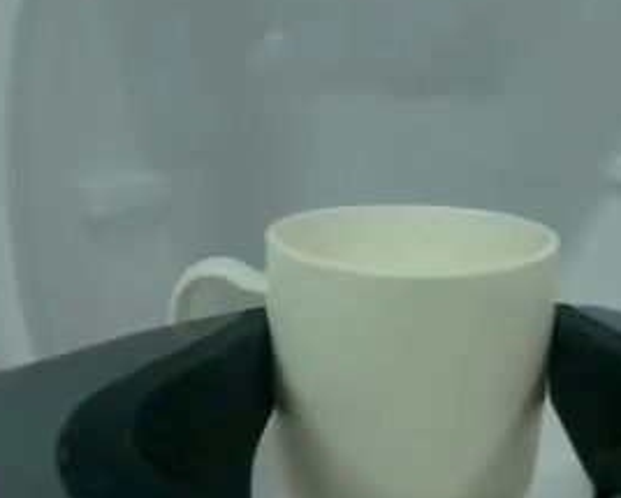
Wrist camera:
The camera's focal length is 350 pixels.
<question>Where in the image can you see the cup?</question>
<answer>(413, 364)</answer>
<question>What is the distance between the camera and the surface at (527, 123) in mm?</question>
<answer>175</answer>
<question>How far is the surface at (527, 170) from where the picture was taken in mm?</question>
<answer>185</answer>
